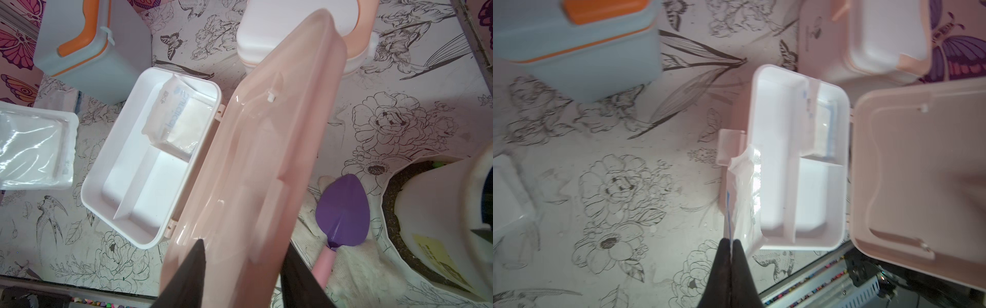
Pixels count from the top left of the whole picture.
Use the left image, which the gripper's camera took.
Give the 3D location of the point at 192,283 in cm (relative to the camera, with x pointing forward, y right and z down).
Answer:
(7.1, -2.0, 5.1)

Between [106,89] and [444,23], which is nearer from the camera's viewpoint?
[444,23]

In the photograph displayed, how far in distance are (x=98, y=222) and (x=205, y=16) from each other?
543mm

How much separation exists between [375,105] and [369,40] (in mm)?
154

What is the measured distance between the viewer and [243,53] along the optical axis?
0.748 ft

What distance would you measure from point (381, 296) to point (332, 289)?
0.058 meters

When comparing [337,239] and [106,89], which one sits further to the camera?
[106,89]

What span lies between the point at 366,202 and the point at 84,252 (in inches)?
22.19

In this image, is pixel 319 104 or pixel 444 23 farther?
pixel 444 23

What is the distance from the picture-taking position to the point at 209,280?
0.397 feet

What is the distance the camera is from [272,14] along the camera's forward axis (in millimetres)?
214

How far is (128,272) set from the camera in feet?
1.121

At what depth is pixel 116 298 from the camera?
13.27 inches

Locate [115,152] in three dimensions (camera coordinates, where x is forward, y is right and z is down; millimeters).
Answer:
(271, -198, 2)

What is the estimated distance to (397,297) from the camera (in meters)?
0.228

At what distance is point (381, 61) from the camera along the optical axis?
31.7cm

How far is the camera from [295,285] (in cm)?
6.7
